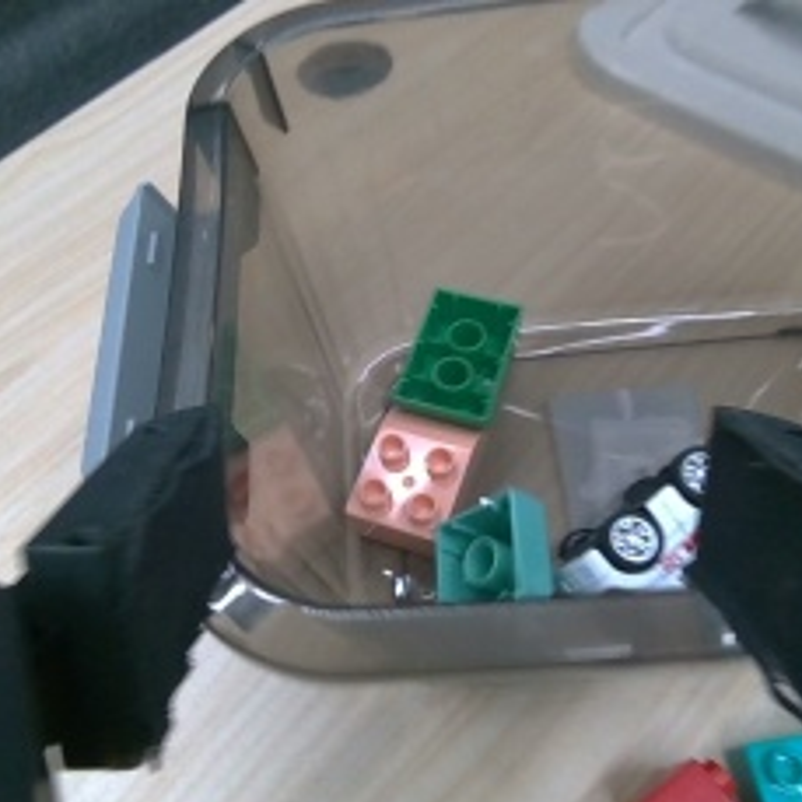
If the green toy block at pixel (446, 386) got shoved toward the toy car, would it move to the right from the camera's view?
Yes.
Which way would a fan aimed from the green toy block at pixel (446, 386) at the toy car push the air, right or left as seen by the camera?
Right.
